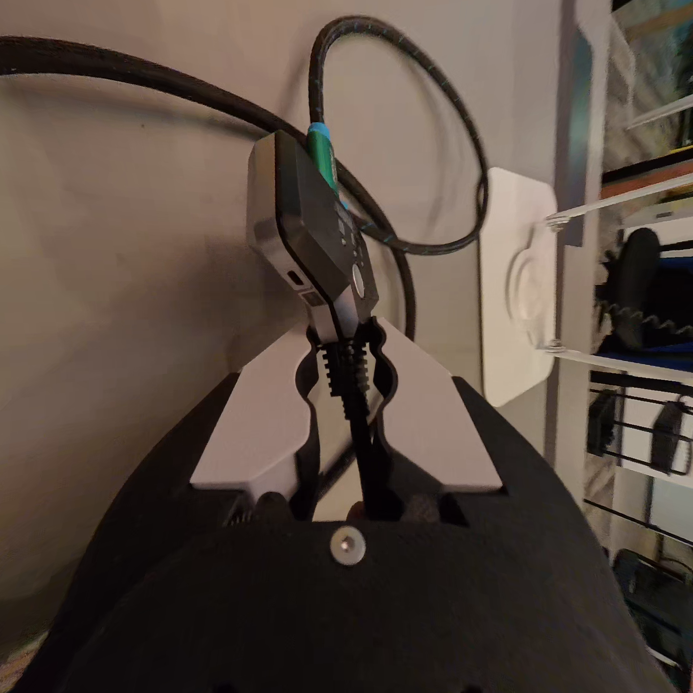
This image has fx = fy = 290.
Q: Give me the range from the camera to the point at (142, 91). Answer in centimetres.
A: 11.3 centimetres.
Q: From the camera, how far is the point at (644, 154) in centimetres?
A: 338.6 centimetres.
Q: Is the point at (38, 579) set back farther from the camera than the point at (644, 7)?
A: No.
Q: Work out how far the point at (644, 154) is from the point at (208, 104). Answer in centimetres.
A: 526.5 centimetres.
